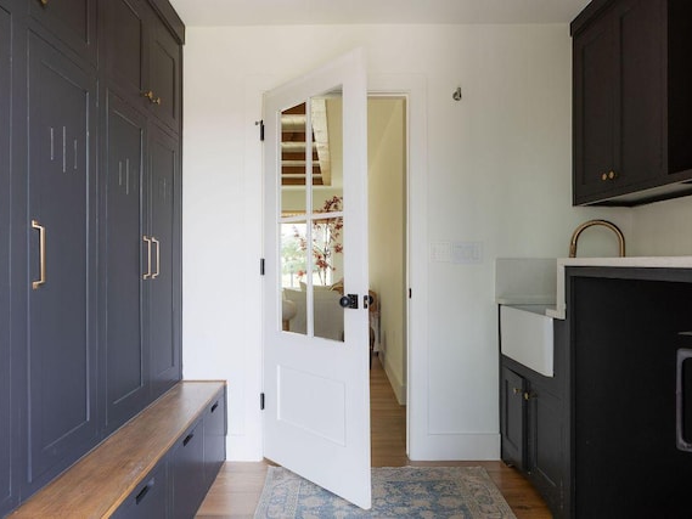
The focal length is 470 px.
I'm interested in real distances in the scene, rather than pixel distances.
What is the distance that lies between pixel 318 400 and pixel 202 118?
1.71 m

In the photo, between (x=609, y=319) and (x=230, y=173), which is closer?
(x=609, y=319)

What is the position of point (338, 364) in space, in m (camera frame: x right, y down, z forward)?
(-0.04, 0.50, 2.22)

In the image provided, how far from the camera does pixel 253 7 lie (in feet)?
8.03

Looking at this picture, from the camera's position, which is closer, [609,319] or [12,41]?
[12,41]

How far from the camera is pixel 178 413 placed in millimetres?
2075

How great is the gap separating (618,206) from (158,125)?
2506 mm

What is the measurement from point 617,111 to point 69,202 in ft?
7.75

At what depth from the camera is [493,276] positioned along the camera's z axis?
2687 millimetres

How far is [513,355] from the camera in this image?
8.02 ft

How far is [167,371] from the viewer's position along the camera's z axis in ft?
7.98

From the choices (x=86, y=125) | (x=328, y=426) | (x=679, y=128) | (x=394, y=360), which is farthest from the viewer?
(x=394, y=360)

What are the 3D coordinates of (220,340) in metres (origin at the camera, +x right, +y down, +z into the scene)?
(-0.72, 0.47, 2.67)

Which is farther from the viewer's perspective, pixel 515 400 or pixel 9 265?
pixel 515 400

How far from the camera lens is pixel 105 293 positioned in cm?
176

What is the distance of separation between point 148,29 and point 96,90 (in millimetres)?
694

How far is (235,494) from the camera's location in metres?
2.27

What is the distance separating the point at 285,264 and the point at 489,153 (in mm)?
1322

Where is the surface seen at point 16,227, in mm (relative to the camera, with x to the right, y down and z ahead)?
(-901, -86, 1248)

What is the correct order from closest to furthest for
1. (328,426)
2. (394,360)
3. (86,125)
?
(86,125), (328,426), (394,360)

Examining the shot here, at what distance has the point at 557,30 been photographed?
2.68 metres

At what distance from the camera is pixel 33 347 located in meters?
1.32

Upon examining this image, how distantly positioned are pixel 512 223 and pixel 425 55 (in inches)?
42.5
